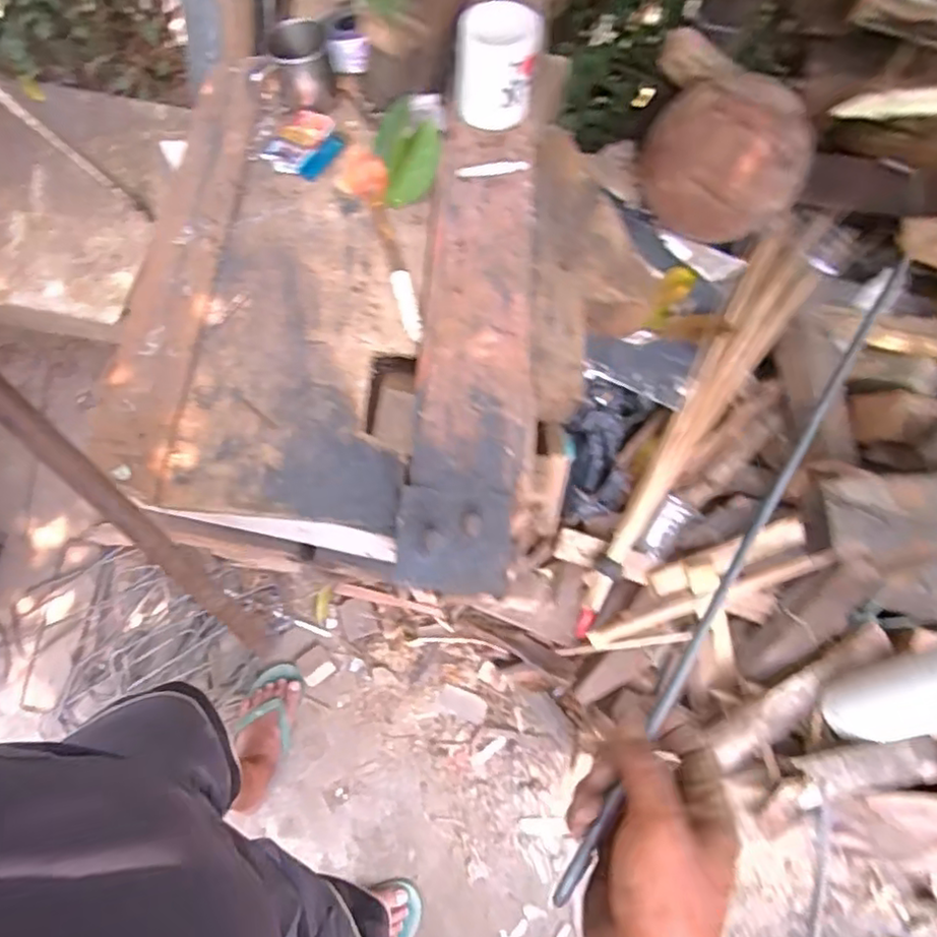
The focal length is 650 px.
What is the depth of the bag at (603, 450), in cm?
104.8
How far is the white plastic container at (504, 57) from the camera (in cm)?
72.6
